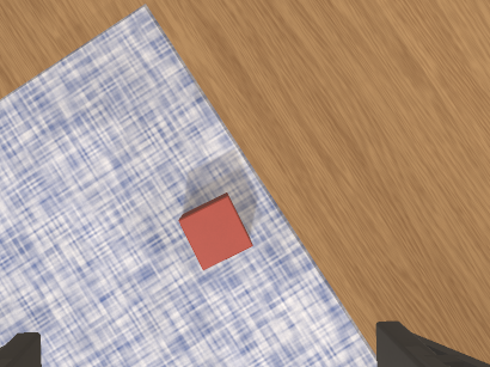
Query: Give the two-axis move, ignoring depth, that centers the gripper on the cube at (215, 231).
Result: Slide 0.5 centimetres to the right and 0.6 centimetres up.
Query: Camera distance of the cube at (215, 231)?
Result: Looks like 26.1 centimetres.
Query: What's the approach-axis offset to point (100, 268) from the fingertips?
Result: Looks like 17.5 centimetres.
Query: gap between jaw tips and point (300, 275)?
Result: That's about 18.3 centimetres.
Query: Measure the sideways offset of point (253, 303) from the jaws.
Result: Just about 3.0 centimetres to the right.
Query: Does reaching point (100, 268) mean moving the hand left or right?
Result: Left, judging by the image.
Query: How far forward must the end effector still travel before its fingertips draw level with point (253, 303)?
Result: About 17.2 centimetres, forward only.
